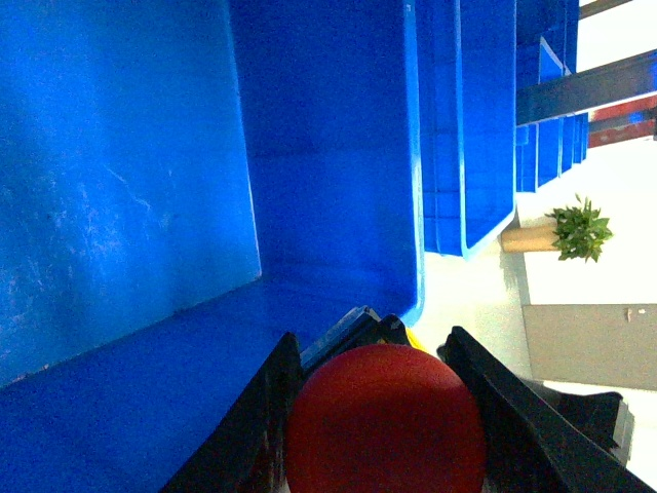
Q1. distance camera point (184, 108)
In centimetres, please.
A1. 34.9 cm

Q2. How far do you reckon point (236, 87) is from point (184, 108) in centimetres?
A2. 6.3 cm

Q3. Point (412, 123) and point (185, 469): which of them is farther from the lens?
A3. point (412, 123)

